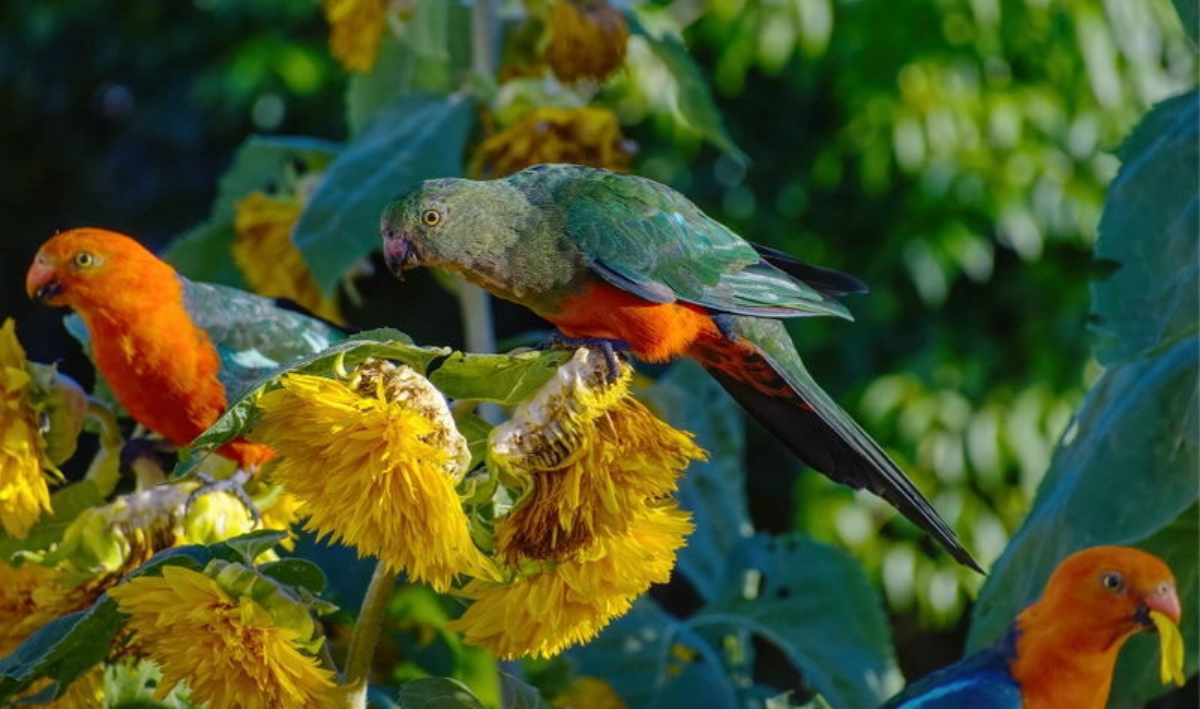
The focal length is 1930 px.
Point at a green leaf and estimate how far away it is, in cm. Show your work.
Location: (309, 364)
Endpoints: (174, 469), (447, 350)
Size in the image = √((447 - 174)² + (469 - 350)²) = 298 px
Actual size ≈ 15.0 cm
Depth = focal length · actual size / size in the image = 1930 · 15.0 / 298 = 97.1 cm
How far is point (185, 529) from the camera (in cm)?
113.7
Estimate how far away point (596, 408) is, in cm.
101.7
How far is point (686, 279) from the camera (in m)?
1.280
